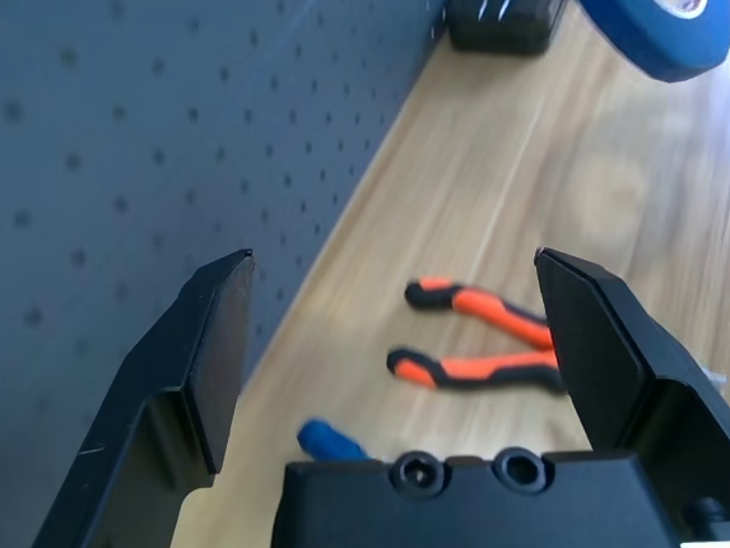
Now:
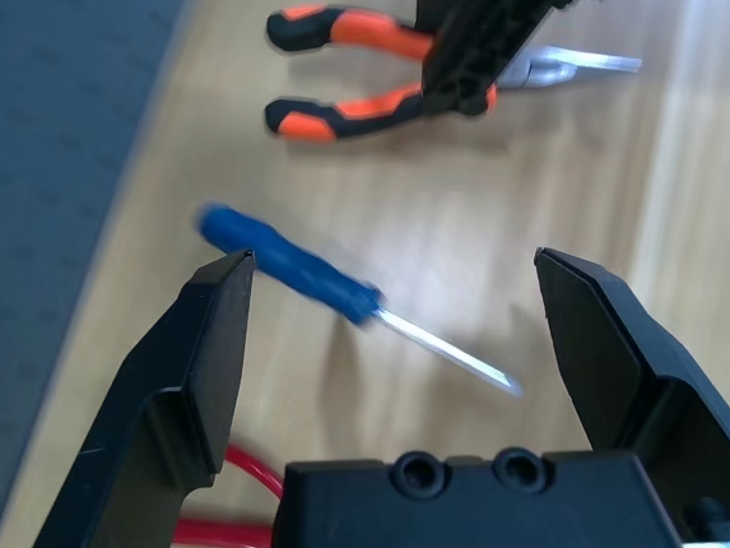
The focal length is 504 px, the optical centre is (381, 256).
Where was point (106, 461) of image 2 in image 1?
on the gripper
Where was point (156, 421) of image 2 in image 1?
on the gripper
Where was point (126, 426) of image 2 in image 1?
on the gripper
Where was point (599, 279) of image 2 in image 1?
on the gripper
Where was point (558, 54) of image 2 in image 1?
hidden
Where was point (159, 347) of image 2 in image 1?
on the gripper
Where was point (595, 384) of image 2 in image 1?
on the gripper
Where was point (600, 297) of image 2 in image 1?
on the gripper
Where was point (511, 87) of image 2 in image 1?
hidden
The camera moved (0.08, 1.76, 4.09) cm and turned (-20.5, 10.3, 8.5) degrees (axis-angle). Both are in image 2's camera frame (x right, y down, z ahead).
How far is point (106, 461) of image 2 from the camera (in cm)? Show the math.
Same point in image 1: it moves with the camera, so can't triangulate
Depth by eye ≈ 6.7 cm
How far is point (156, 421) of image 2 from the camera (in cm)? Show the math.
Same point in image 1: it moves with the camera, so can't triangulate
Depth by eye ≈ 7.8 cm
